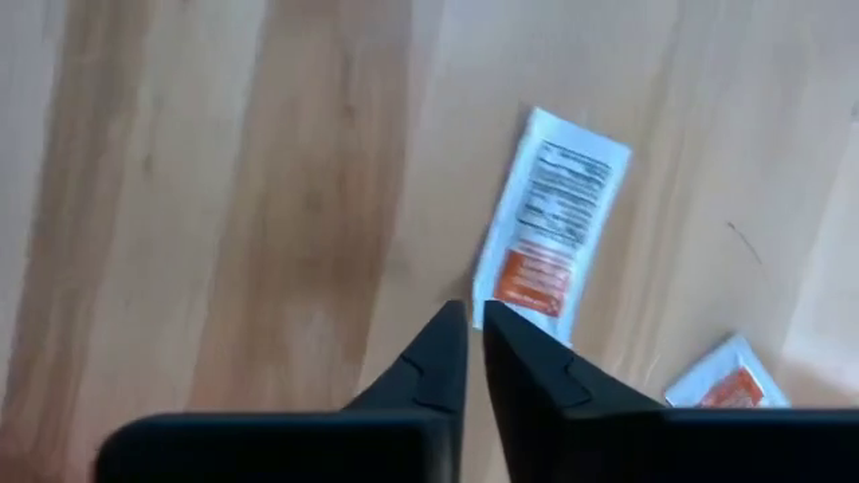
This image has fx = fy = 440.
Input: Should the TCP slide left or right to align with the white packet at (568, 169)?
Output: right
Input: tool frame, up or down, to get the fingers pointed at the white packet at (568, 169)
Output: up
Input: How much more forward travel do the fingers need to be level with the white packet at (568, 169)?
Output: 1.3 in
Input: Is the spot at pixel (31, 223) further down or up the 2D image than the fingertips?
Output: up
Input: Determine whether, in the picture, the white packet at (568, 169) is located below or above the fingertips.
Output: above
